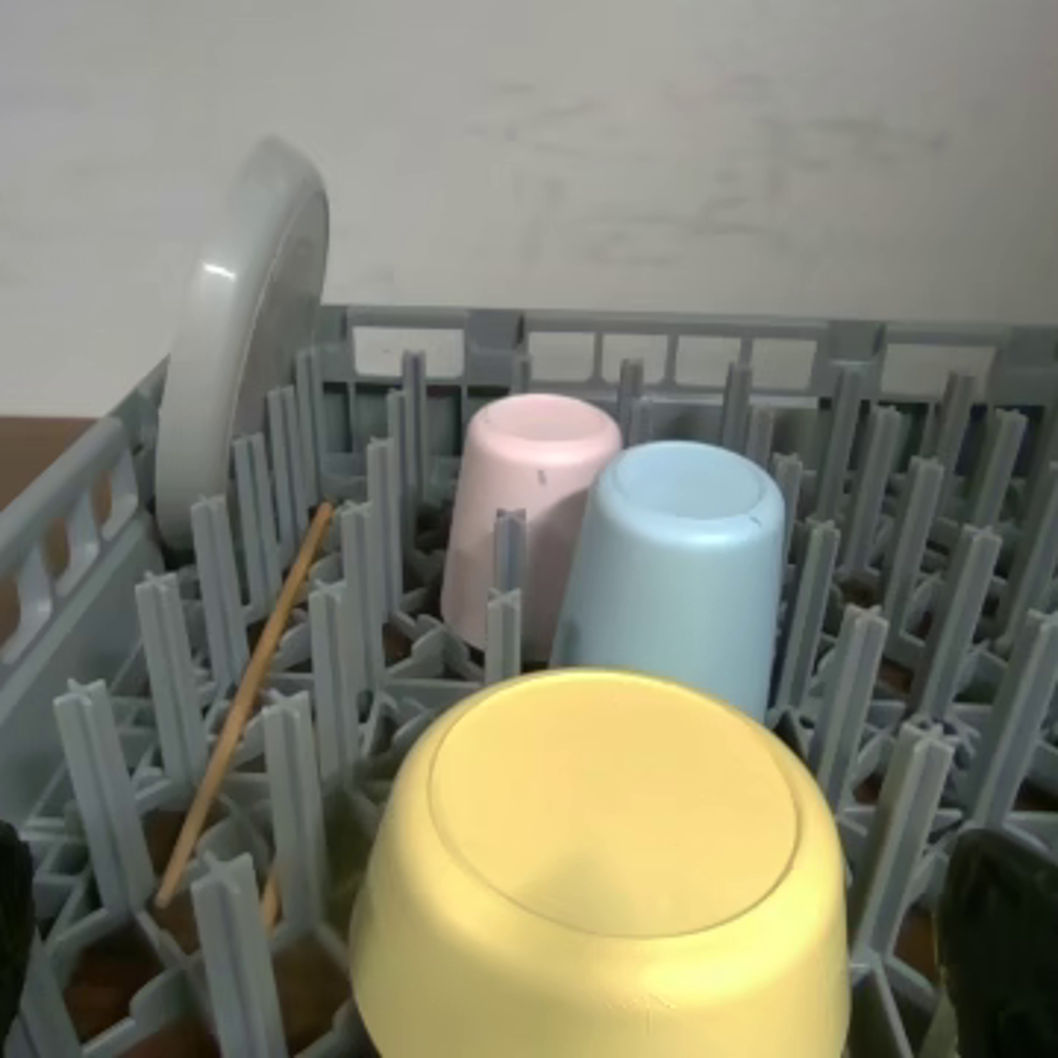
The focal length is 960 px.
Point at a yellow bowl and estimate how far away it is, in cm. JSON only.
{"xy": [601, 915], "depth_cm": 18.1}
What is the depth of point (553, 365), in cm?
53.9
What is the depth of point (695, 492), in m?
0.279
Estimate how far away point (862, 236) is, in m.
0.561
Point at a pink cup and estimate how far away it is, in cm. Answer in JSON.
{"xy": [542, 442], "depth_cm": 34.2}
